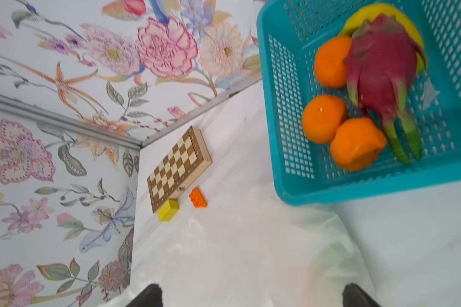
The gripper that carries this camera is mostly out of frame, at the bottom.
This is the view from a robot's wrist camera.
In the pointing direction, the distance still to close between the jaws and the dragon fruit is 0.229 meters.
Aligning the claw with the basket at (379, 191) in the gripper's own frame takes 0.143 meters right and 0.027 meters down.
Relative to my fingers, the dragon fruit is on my right.
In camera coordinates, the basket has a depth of 0.226 meters.
